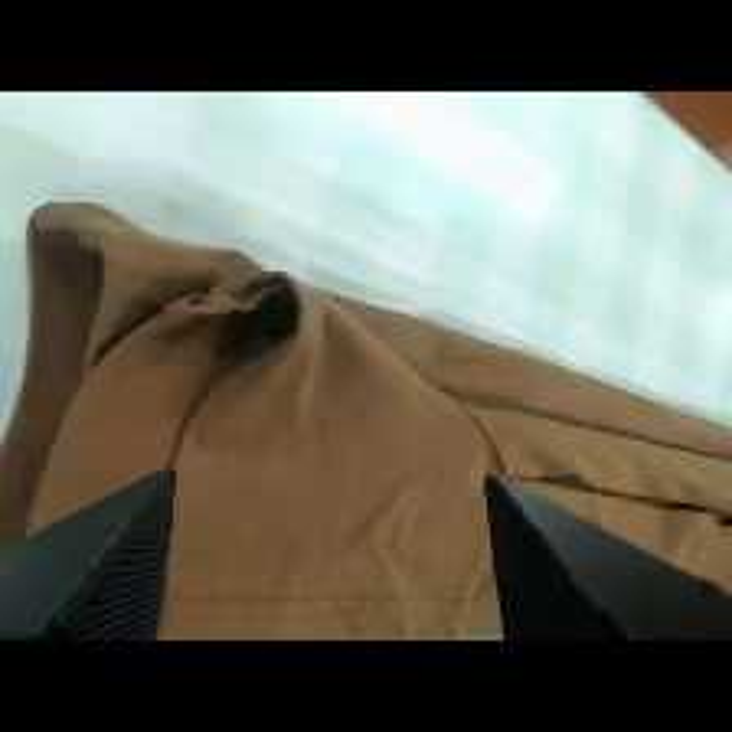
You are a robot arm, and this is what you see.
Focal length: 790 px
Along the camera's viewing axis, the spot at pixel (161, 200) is 13.3 inches out.
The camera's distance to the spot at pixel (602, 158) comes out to 20.7 inches.
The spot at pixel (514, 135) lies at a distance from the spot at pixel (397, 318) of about 6.1 inches.
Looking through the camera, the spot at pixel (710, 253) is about 23.8 inches away.
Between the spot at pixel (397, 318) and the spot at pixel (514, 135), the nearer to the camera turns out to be the spot at pixel (397, 318).
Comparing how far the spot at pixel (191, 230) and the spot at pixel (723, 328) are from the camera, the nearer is the spot at pixel (191, 230).
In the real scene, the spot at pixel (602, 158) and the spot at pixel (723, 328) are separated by 7.3 inches, point to point.
